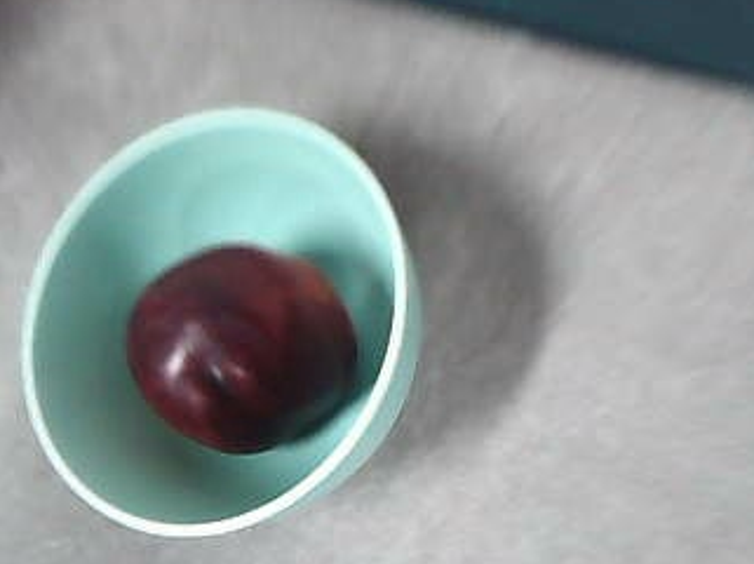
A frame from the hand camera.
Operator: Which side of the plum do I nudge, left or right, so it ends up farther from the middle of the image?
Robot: right
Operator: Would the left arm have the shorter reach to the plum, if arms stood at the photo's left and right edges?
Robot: yes
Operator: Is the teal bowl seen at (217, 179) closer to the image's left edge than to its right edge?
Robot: yes
